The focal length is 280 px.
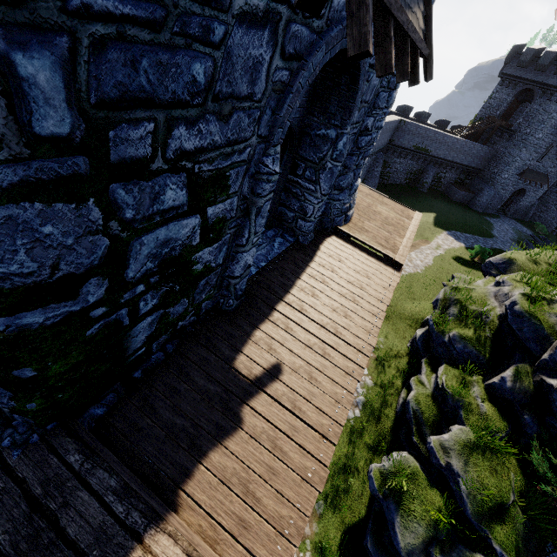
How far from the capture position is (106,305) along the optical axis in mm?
2738

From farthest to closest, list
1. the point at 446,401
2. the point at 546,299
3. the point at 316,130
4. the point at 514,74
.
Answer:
the point at 514,74, the point at 546,299, the point at 446,401, the point at 316,130

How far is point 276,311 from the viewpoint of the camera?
5629 mm

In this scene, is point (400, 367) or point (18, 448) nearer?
point (18, 448)

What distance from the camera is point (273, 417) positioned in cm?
407

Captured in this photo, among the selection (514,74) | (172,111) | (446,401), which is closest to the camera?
(172,111)

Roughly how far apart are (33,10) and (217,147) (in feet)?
5.44

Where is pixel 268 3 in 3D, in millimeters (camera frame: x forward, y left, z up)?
(2412, 87, 2386)

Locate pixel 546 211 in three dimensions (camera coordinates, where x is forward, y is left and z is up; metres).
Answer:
(42.88, -41.20, 10.25)

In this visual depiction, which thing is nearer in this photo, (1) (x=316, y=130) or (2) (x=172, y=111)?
(2) (x=172, y=111)

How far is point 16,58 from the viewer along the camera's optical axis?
1.32m

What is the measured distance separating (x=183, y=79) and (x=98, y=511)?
13.3ft

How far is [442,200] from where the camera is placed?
36688 mm

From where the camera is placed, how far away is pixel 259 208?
409 centimetres

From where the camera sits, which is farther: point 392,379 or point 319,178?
point 392,379

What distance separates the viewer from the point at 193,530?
2.97 m

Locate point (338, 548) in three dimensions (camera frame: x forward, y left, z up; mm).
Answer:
(7801, -1694, -7569)

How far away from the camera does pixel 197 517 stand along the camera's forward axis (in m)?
3.05

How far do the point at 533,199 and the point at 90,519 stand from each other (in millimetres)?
55498

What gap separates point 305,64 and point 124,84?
2.39 metres

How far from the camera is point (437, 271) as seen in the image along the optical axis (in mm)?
20984

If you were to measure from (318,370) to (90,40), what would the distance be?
189 inches

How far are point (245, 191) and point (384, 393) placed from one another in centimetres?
1066
